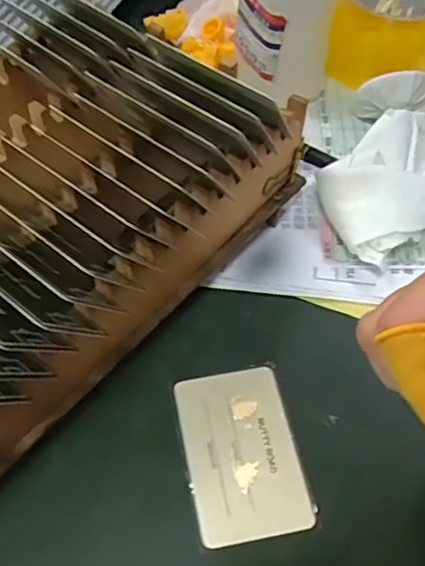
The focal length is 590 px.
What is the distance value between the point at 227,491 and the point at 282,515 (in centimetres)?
2.8

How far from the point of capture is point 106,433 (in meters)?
0.30

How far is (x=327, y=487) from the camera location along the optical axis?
11.49 inches

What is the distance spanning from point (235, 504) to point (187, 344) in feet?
0.30

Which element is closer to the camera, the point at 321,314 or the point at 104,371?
the point at 104,371

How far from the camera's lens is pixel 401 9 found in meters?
0.47

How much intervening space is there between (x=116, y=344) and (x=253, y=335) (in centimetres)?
8.0

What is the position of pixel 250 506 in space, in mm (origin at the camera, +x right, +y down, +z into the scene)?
(18, 107, 285)

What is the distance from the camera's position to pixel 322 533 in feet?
0.91

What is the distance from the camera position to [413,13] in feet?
1.54

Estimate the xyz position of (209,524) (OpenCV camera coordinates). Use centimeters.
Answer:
(-0.2, 11.5, 28.2)

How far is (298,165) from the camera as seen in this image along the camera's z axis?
41.6cm

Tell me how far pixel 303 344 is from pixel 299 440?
56 millimetres

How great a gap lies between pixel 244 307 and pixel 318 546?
0.438 ft

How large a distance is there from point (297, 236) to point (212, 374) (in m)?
0.11

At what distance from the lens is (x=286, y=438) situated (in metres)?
0.31

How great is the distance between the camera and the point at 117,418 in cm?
30.7

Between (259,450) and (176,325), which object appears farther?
(176,325)

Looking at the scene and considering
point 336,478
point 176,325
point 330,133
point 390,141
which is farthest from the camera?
point 330,133

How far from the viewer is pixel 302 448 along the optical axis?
11.98 inches

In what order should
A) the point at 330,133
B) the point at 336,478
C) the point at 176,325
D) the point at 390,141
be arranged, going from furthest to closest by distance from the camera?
the point at 330,133
the point at 390,141
the point at 176,325
the point at 336,478

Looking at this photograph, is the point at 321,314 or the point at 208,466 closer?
the point at 208,466

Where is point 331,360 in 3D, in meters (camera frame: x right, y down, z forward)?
(0.065, 0.043, 0.330)
